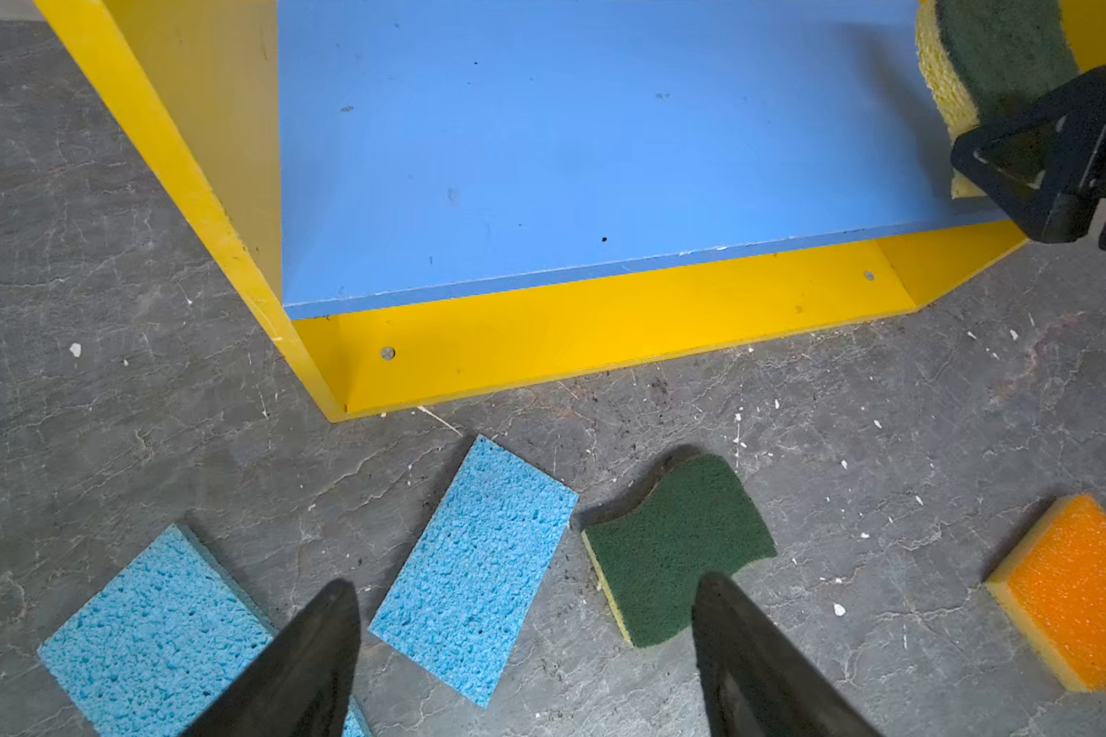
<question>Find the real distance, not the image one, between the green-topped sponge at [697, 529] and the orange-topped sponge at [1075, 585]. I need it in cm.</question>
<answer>27.4</answer>
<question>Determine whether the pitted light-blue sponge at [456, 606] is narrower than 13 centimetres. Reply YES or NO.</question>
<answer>YES.</answer>
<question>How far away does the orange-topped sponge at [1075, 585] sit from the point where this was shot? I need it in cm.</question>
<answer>32.6</answer>
